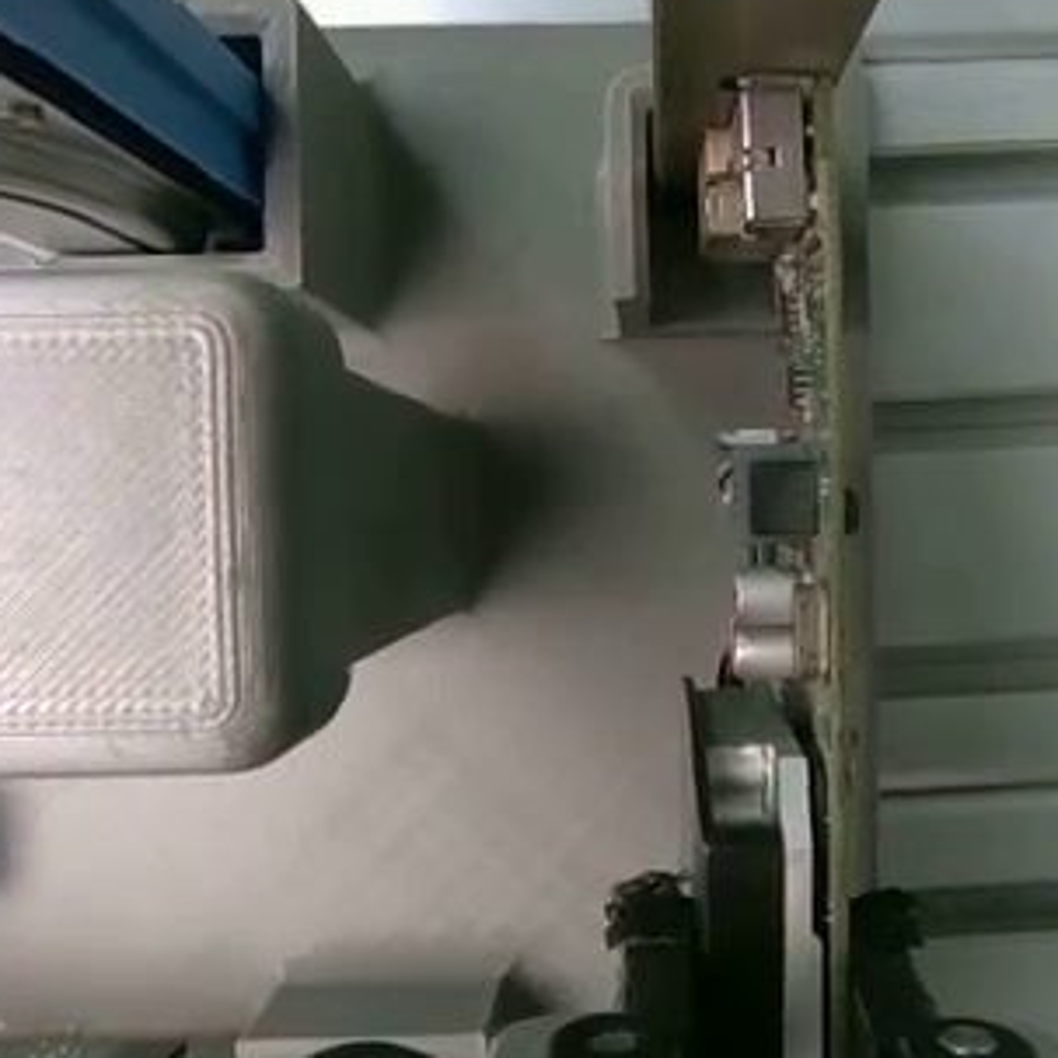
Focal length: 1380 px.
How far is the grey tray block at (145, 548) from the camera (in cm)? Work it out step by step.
Real size: about 2.8 cm
Edge pixels: (138, 272), (151, 774)
Apparent size = sqrt((151 - 138)^2 + (774 - 272)^2) = 502 px
Depth = focal length * real size / apparent size = 1380 * 2.8 / 502 = 7.7 cm
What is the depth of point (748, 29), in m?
0.129
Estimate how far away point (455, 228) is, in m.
0.215
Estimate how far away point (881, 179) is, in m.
0.221
